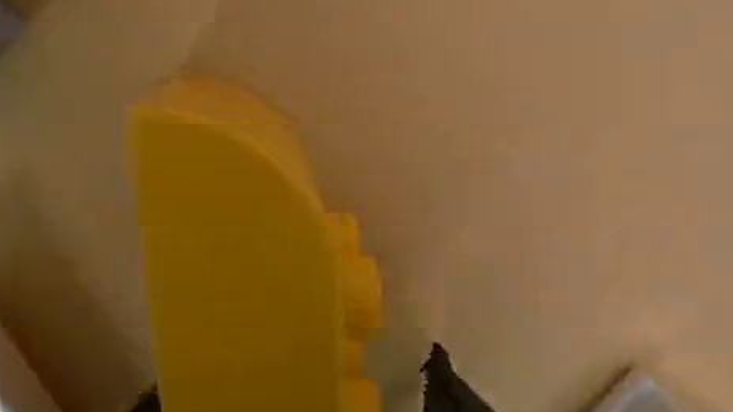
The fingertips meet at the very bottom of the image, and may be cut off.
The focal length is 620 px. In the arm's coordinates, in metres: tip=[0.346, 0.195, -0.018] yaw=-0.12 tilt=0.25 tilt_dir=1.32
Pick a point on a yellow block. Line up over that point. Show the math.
Yellow block: pixel (234, 317)
Going straight down, the gripper lands at: (307, 406)
Error right in the image ~ -0.009 m
Error up in the image ~ 0.025 m
Image right, in the arm's axes = (cos(yaw), sin(yaw)) = (cos(-0.12), sin(-0.12)) = (0.993, -0.120)
Image up, in the arm's axes = (-sin(yaw), cos(yaw)) = (0.120, 0.993)
Move = error right * image right + error up * image up = -0.009 * (0.993, -0.120) + 0.025 * (0.120, 0.993) = (-0.006, 0.026) m
Goal = tip + move = (0.346, 0.195) + (-0.006, 0.026) = (0.340, 0.221) m
Length of the move = sqrt((-0.006)**2 + 0.026**2) = 0.027 m
Already lined up (within 0.02 m)? 0.027 >= 0.02, so no
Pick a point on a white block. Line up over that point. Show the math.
White block: pixel (15, 368)
Going straight down, the gripper lands at: (307, 406)
Error right in the image ~ -0.043 m
Error up in the image ~ 0.008 m
Image right, in the arm's axes = (cos(yaw), sin(yaw)) = (cos(-0.12), sin(-0.12)) = (0.993, -0.120)
Image up, in the arm's axes = (-sin(yaw), cos(yaw)) = (0.120, 0.993)
Move = error right * image right + error up * image up = -0.043 * (0.993, -0.120) + 0.008 * (0.120, 0.993) = (-0.042, 0.013) m
Goal = tip + move = (0.346, 0.195) + (-0.042, 0.013) = (0.304, 0.208) m
Length of the move = sqrt((-0.042)**2 + 0.013**2) = 0.044 m
Already lined up (within 0.02 m)? 0.044 >= 0.02, so no
